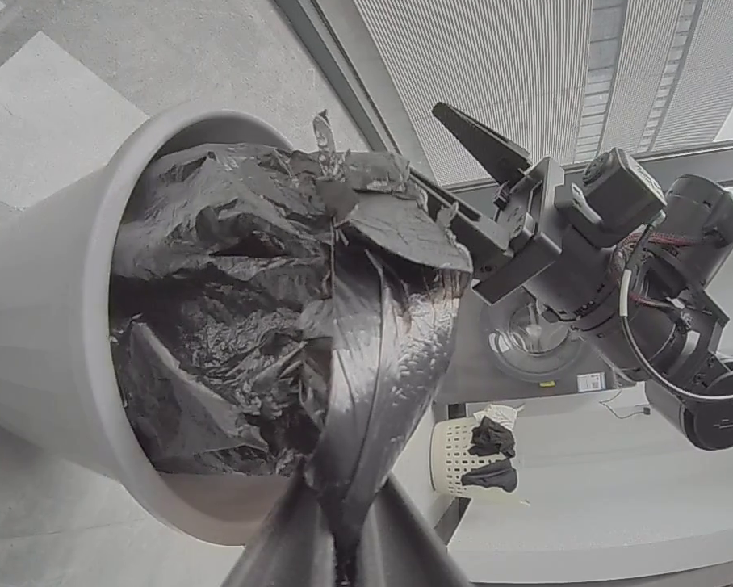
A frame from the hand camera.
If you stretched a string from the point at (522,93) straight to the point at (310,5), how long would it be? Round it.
around 63 cm
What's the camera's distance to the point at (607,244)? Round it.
around 20 cm
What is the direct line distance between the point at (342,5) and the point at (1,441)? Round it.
around 90 cm
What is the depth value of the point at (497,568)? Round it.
around 131 cm
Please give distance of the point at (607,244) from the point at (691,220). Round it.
around 6 cm
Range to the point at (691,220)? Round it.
around 20 cm
